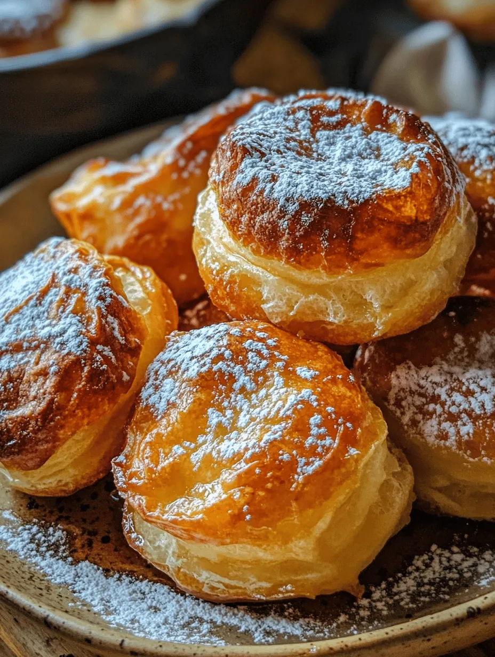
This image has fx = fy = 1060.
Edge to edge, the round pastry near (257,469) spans 68 millimetres.
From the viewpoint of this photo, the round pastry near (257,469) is 244 millimetres away.
